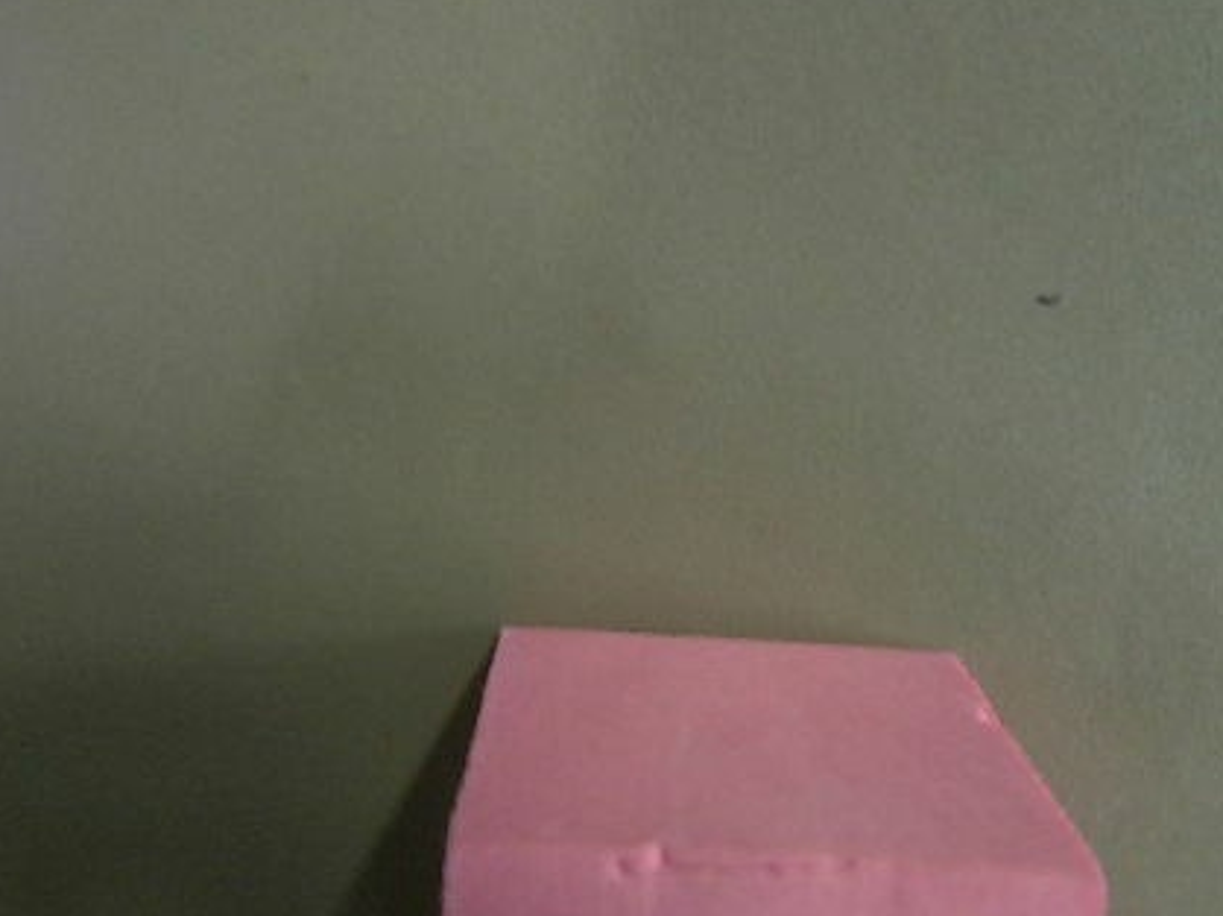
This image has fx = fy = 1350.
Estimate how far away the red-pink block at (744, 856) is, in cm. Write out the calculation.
Real size: about 6.1 cm
Edges: (449, 856), (1092, 856)
Size in pixels = 1092 - 449 = 643 px
Distance from the camera = focal length * real size / size in pixels = 1350 * 6.1 / 643 = 12.8 cm
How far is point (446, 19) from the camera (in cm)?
17.2
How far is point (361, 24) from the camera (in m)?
0.17
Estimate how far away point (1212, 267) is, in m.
0.18
